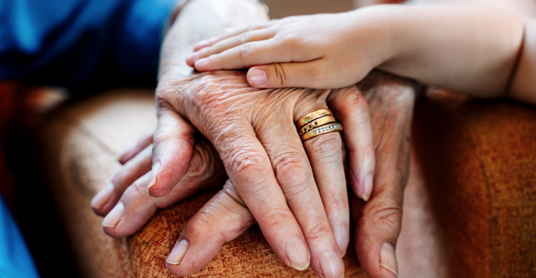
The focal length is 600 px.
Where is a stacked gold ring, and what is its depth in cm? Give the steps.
Position in the image: (317, 124)
Endpoints: (297, 128), (335, 120)
Span in the image = √((335 - 297)² + (128 - 120)²) = 39 px
Real span ≈ 2.0 cm
Depth = focal length · real span / span in the image = 600 · 2.0 / 39 = 30.8 cm
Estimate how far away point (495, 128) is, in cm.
33.7
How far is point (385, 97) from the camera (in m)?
0.349
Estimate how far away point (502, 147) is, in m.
0.328
